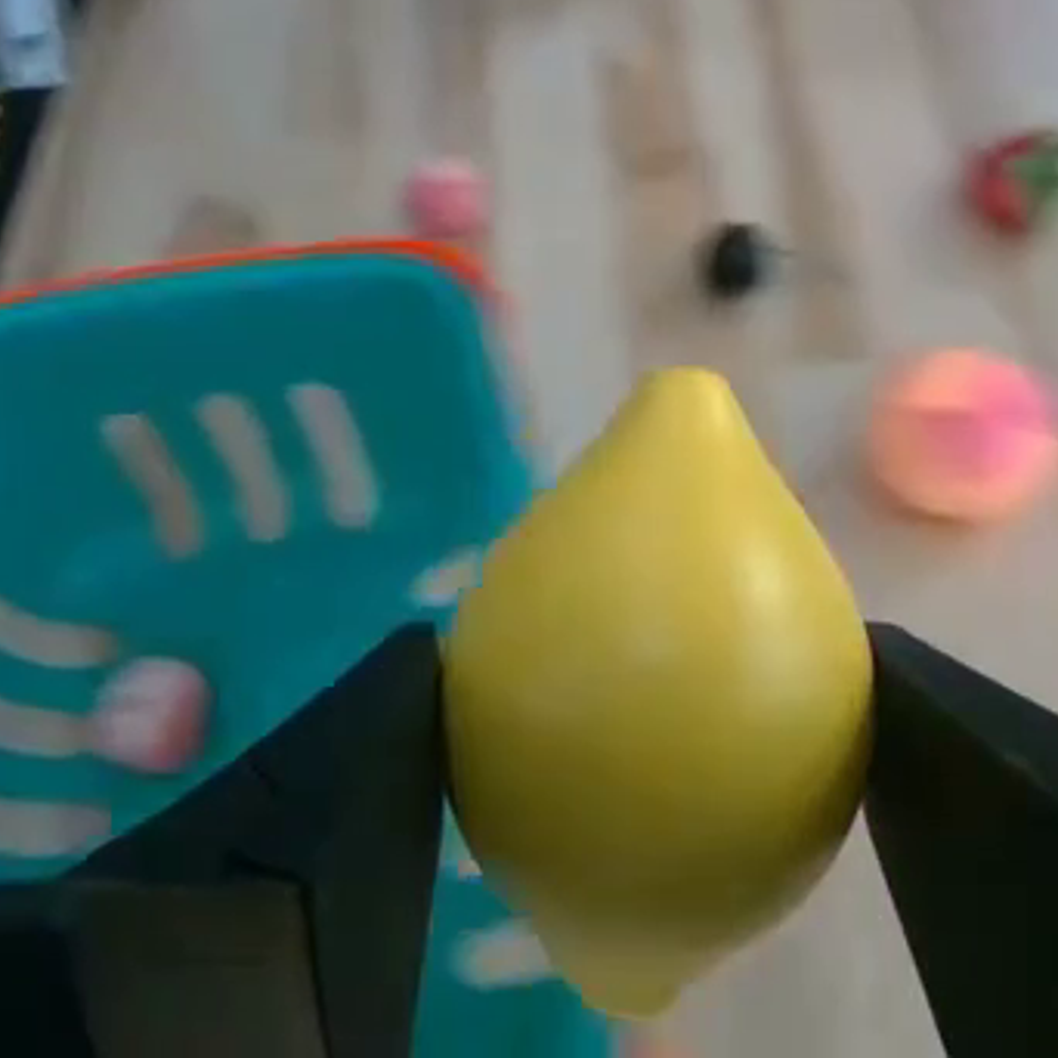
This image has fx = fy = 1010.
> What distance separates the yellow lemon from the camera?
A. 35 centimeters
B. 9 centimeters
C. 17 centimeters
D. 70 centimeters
B. 9 centimeters
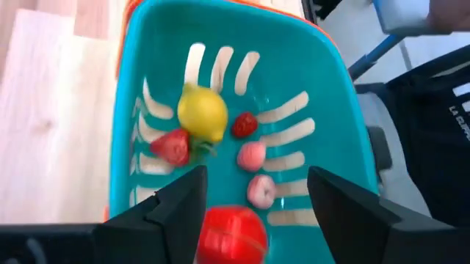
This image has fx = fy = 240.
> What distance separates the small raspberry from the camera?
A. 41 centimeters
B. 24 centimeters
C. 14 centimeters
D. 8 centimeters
B. 24 centimeters
